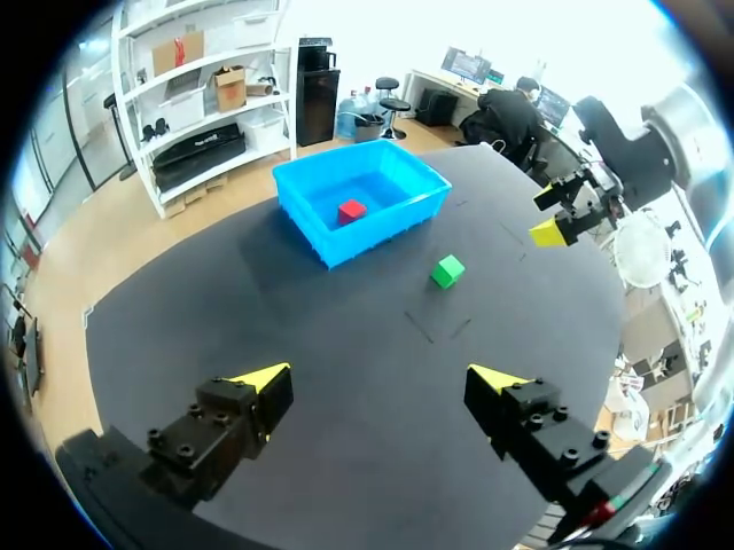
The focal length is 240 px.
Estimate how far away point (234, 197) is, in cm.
130.8
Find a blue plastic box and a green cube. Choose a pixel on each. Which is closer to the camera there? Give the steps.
Blue plastic box: pixel (401, 191), depth ≈ 42.2 cm
Green cube: pixel (447, 272), depth ≈ 30.6 cm
Comparison: 30.6 < 42.2
Closer: green cube
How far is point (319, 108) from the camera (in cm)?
152.1
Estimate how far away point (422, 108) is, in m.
2.243
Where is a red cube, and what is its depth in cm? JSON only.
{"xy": [352, 209], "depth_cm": 33.1}
